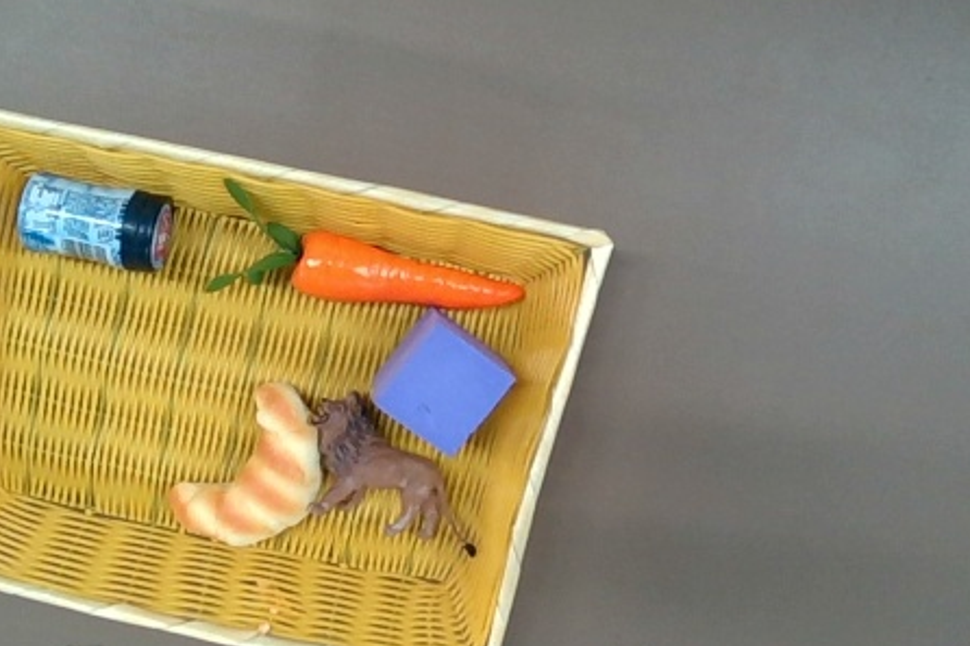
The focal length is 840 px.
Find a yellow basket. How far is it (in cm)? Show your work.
Pixel: (72, 386)
Edges: (179, 631), (272, 166)
Size in pixels = sqrt((272 - 179)**2 + (631 - 166)**2) = 474 px
True size ~ 29.3 cm
Depth = focal length * true size / size in pixels = 840 * 29.3 / 474 = 51.9 cm
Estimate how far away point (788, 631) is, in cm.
58.9
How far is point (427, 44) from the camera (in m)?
0.523
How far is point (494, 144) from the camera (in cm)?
53.3
